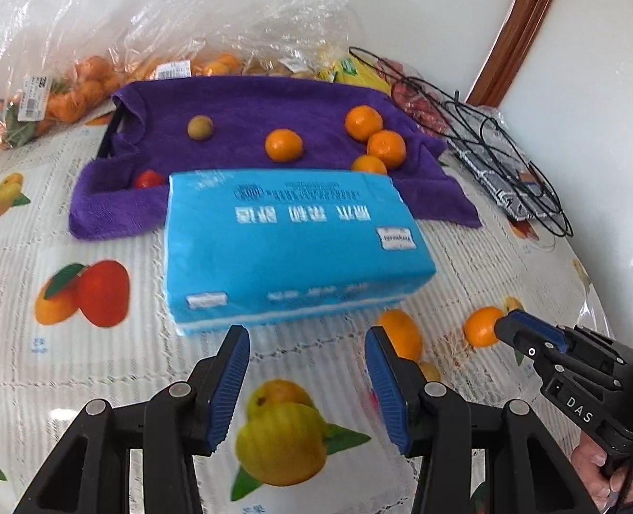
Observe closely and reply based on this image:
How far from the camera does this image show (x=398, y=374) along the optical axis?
85 millimetres

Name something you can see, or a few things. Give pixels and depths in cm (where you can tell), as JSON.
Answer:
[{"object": "purple towel", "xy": [254, 117], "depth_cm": 31.0}, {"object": "brownish fruit", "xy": [199, 127], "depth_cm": 25.1}, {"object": "blue tissue pack", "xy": [292, 241], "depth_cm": 15.1}, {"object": "red fruit", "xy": [149, 179], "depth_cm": 19.4}, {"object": "tablecloth", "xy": [0, 308]}]

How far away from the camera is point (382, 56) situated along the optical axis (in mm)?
456

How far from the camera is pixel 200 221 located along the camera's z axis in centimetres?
14.2

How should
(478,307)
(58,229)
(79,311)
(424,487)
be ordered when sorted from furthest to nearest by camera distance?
1. (478,307)
2. (58,229)
3. (79,311)
4. (424,487)

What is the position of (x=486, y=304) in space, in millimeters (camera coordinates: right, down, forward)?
(161, 45, 244)

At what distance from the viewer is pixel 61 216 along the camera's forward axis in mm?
179

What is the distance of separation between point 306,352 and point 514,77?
29.27 inches

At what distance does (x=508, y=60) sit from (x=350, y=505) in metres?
0.808

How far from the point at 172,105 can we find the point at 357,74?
265mm

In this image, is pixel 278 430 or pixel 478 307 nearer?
pixel 278 430

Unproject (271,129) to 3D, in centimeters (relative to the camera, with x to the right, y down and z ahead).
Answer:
(-4.8, -14.0, 30.1)

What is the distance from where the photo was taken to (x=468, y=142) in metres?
0.374

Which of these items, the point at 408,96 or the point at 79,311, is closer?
the point at 79,311

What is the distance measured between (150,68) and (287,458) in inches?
16.84

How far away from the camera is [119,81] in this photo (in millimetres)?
278

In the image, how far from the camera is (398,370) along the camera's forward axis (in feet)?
0.285

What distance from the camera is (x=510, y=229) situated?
0.321 m
